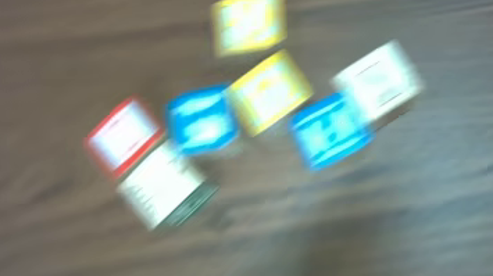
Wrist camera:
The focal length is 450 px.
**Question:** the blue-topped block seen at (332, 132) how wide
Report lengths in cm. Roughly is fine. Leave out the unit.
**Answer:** 3

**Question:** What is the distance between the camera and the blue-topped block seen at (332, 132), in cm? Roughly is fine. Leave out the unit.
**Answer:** 22

